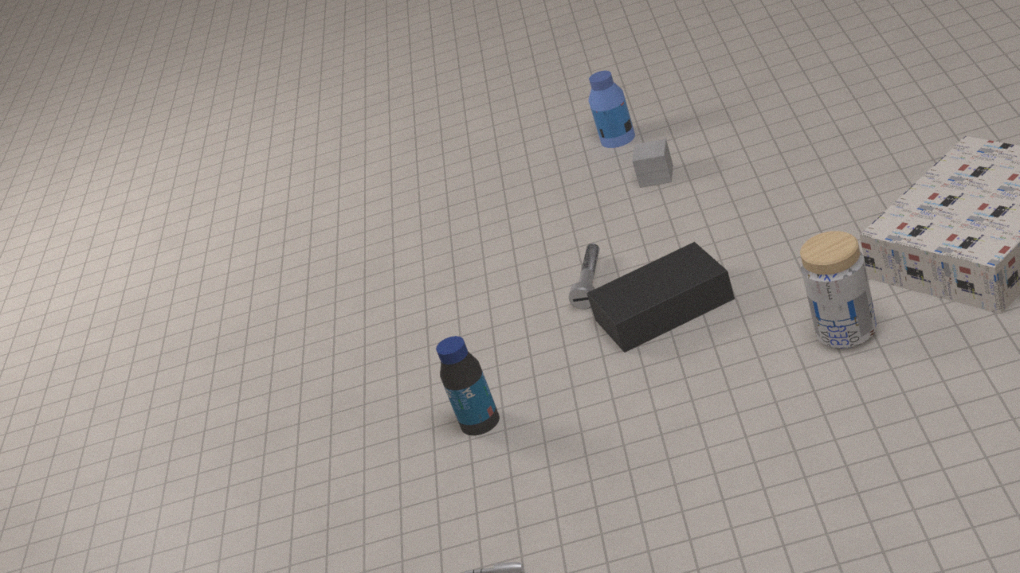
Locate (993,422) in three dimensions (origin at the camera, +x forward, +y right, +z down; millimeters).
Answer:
(1358, 437, 123)

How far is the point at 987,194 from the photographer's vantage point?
154.9cm

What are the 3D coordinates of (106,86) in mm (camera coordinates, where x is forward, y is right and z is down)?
(2727, -732, -363)

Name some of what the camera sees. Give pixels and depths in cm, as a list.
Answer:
- block [653, 163]: 185.6 cm
- box [661, 296]: 160.2 cm

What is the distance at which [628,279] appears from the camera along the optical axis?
164.7cm

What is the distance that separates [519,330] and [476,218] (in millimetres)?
280

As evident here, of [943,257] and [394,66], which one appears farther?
[394,66]

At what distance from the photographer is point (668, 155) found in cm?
187.4

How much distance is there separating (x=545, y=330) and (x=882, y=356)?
1.268 ft

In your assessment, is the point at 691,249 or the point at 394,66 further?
the point at 394,66

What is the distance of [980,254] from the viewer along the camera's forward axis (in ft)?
4.82

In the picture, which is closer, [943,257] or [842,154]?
[943,257]

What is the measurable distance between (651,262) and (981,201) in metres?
0.35

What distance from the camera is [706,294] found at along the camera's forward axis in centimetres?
161.0

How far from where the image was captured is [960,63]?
1902 mm

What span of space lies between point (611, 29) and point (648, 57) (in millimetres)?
138

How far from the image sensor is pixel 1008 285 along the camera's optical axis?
4.835 ft

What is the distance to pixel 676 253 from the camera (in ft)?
5.45
